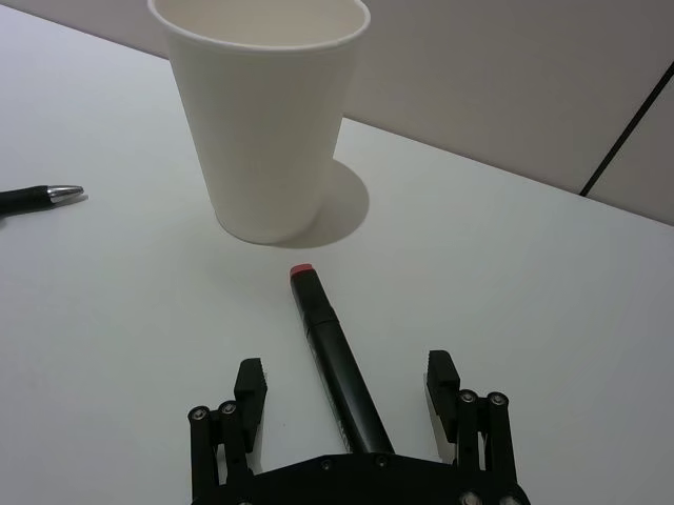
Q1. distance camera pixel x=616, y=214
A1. Its depth is about 25.9 cm.

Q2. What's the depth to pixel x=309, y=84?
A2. Close to 15.6 cm.

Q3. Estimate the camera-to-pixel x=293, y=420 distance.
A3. 16.6 cm.

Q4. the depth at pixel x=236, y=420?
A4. It's about 14.2 cm away.

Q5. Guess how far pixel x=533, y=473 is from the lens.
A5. Depth: 15.9 cm.

